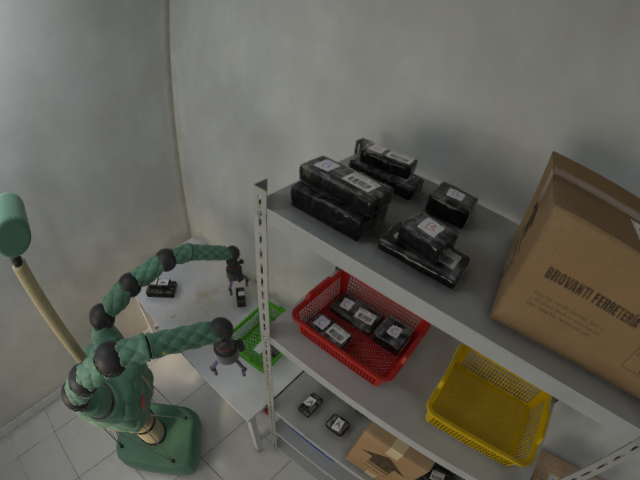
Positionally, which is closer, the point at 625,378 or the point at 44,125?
the point at 625,378

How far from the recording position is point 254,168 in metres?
1.423

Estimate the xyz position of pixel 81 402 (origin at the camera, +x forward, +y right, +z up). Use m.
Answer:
(0.786, -0.773, -0.527)

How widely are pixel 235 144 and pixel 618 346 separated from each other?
59.22 inches

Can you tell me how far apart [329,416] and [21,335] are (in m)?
1.853

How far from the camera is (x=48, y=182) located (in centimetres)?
124.5

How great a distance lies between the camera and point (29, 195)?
117.9 cm

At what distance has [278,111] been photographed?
1.173 metres

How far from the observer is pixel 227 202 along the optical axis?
5.596ft

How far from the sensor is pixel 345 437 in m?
1.229

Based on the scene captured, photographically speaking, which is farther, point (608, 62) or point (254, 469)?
point (254, 469)

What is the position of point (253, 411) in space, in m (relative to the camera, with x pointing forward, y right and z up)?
(1.294, -0.291, -0.750)

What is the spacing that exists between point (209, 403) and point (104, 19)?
2343mm

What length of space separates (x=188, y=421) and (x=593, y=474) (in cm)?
197.0

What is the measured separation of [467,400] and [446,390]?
71mm

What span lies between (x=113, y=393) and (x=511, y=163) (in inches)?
61.08

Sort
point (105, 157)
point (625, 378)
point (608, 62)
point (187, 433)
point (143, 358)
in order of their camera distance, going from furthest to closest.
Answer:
1. point (187, 433)
2. point (105, 157)
3. point (143, 358)
4. point (608, 62)
5. point (625, 378)

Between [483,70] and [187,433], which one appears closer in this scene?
[483,70]

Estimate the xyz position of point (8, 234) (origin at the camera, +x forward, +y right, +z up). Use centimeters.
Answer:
(57.1, -78.4, 1.4)

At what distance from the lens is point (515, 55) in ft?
1.956

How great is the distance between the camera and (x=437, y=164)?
87.6cm

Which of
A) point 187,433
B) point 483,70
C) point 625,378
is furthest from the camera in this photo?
point 187,433

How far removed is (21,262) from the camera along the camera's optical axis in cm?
69.2
